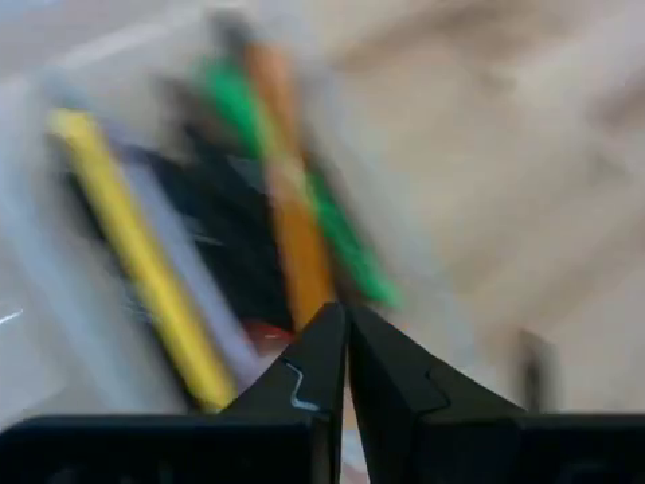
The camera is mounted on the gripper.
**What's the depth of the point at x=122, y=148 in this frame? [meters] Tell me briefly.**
The estimated depth of the point at x=122, y=148 from the camera is 0.184 m.

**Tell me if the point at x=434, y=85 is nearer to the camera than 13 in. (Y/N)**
Y

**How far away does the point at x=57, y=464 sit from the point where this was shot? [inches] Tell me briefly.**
The point at x=57, y=464 appears at a camera distance of 1.4 in.

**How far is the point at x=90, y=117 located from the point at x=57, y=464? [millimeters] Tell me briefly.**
From the point at x=90, y=117 to the point at x=57, y=464 it is 182 mm.

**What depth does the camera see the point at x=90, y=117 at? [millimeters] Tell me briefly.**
Along the camera's viewing axis, the point at x=90, y=117 is 183 mm out.

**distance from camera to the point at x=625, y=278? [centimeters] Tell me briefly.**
The distance from the camera to the point at x=625, y=278 is 26.1 cm.

